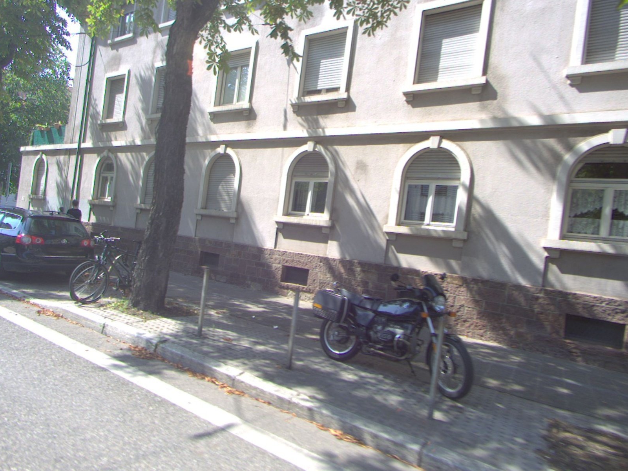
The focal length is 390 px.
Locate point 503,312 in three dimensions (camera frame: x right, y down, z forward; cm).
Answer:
(352, 139, 733)

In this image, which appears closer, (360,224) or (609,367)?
(609,367)

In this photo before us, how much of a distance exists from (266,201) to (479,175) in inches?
206

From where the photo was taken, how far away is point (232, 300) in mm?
8282

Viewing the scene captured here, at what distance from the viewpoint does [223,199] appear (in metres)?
11.4

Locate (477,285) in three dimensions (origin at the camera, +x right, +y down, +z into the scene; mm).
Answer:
(3144, 937, 7608)

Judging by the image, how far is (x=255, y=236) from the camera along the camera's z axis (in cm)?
1053

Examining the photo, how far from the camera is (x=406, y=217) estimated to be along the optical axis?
900 centimetres

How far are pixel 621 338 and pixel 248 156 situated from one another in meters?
8.99

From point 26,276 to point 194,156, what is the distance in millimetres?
5552

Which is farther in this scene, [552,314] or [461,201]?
[461,201]

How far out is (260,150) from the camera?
10710 mm

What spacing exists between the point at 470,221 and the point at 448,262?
0.89m

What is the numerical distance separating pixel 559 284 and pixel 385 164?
405 centimetres

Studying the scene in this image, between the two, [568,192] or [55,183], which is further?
[55,183]

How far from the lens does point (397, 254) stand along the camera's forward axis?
337 inches

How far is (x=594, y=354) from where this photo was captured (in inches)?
260

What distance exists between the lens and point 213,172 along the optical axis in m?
11.7

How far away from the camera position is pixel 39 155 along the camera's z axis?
1729 centimetres

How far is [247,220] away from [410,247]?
4.62 m

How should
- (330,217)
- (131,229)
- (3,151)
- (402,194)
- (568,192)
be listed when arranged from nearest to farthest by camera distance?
1. (568,192)
2. (402,194)
3. (330,217)
4. (131,229)
5. (3,151)

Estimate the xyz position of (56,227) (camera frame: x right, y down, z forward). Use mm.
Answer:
(-5924, -188, 8678)

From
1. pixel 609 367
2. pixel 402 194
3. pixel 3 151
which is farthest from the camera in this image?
pixel 3 151
